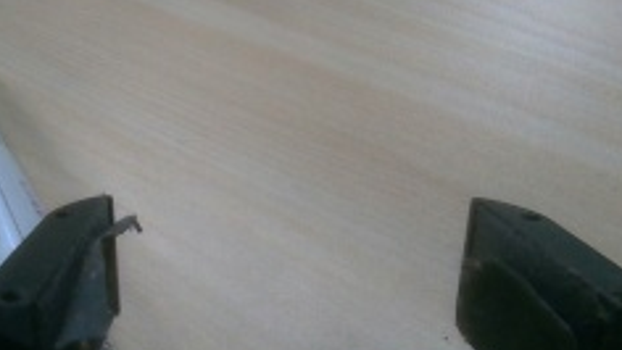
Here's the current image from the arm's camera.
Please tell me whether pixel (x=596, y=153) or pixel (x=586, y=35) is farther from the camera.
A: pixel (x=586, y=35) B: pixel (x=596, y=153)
A

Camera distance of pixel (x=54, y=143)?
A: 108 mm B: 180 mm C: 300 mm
B

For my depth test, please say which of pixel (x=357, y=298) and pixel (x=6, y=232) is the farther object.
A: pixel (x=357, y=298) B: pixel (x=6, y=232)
A

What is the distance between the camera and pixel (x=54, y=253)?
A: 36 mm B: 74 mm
B

